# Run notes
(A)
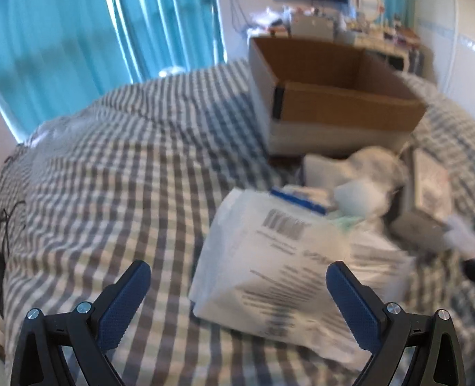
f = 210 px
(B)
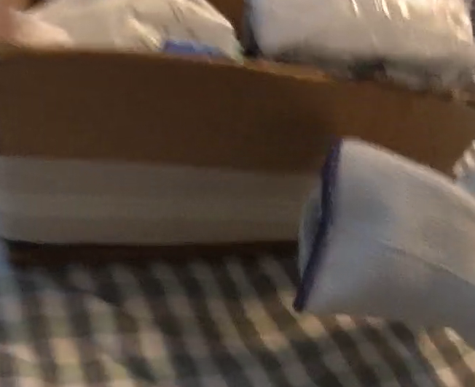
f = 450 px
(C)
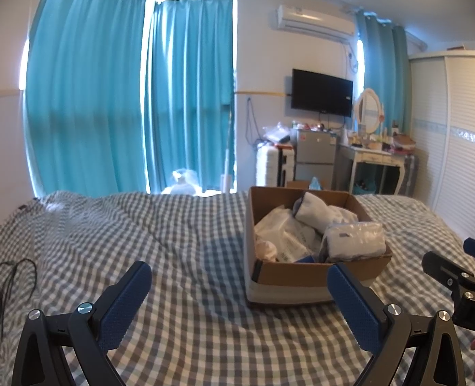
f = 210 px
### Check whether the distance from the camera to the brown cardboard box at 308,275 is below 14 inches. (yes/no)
Yes.

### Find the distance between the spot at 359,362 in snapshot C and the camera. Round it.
It's 7 inches away.

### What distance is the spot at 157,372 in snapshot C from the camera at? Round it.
Looks like 6 inches.

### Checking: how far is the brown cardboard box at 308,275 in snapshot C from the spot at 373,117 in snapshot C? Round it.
Roughly 95 inches in a straight line.

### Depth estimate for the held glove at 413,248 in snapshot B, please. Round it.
I'd estimate 5 inches.

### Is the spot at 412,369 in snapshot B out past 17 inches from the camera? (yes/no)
No.

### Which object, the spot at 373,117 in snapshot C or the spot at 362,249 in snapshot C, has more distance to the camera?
It would be the spot at 373,117 in snapshot C.

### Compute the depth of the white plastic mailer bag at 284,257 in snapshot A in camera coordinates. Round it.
5 inches, roughly.

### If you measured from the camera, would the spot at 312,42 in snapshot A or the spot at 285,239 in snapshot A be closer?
It's the spot at 285,239 in snapshot A.

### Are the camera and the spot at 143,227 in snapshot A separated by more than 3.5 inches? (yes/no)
Yes.

